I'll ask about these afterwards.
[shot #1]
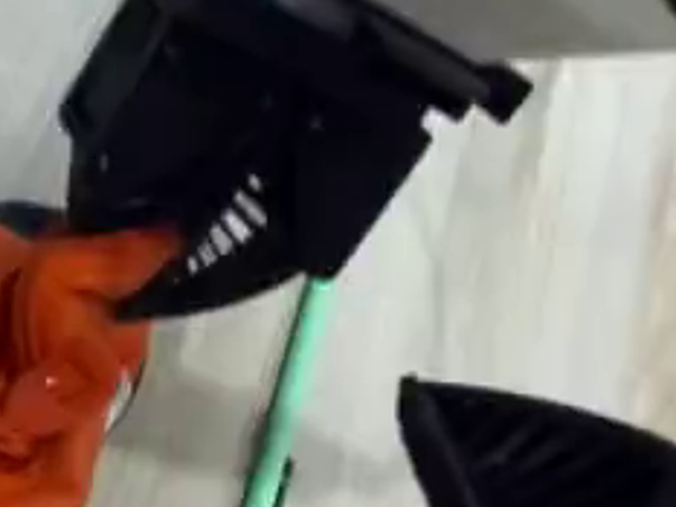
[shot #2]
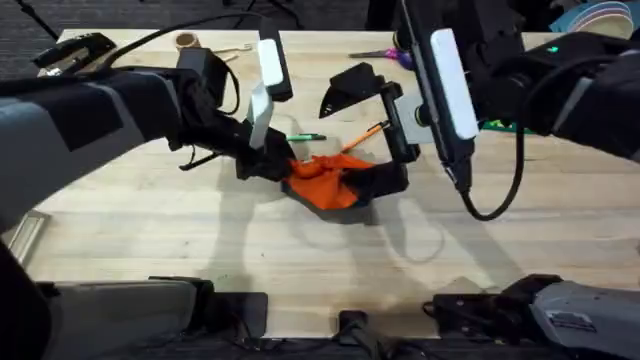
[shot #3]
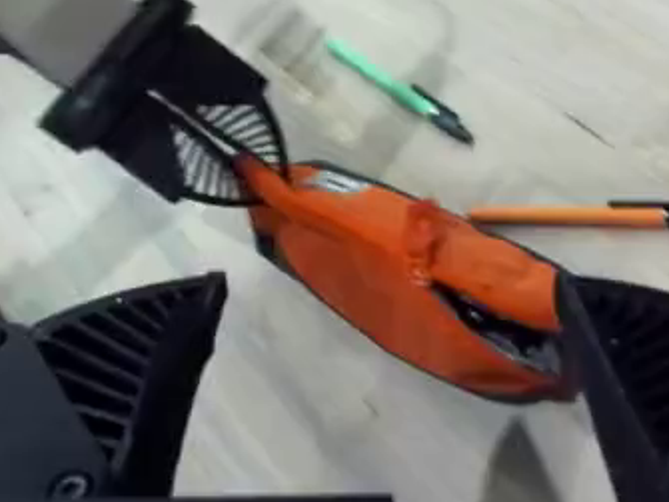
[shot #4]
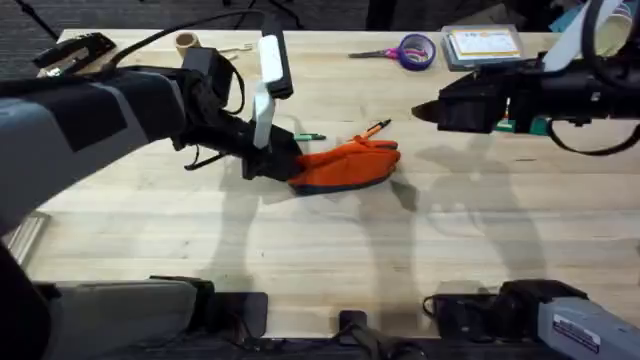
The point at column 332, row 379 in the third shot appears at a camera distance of 45 centimeters.
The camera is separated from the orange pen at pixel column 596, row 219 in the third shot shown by 40 centimeters.
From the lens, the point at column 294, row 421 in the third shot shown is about 46 centimeters away.
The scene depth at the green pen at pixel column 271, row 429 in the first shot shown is 40 centimeters.
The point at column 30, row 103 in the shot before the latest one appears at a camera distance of 67 centimeters.
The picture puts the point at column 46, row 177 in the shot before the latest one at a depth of 63 centimeters.
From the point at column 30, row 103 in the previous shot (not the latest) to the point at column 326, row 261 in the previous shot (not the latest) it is 40 centimeters.
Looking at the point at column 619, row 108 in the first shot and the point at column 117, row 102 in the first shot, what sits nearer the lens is the point at column 117, row 102 in the first shot.
